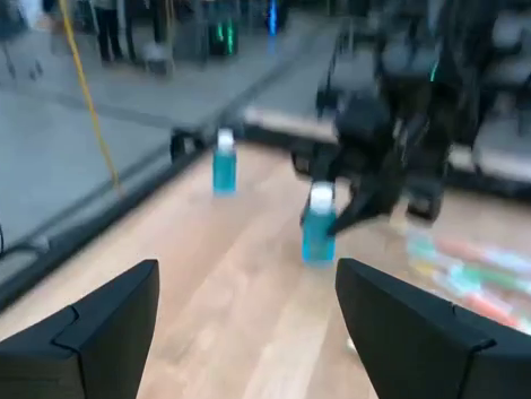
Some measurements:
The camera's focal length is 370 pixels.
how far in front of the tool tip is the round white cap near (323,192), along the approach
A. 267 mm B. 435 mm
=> A. 267 mm
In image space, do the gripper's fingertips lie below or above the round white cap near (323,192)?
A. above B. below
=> B. below
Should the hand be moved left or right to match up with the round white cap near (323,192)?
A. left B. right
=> B. right
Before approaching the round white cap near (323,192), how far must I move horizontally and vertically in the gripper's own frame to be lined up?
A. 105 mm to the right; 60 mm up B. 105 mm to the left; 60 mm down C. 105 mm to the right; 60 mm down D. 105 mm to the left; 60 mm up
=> C. 105 mm to the right; 60 mm down
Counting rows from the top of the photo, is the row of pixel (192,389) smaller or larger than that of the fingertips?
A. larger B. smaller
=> A. larger
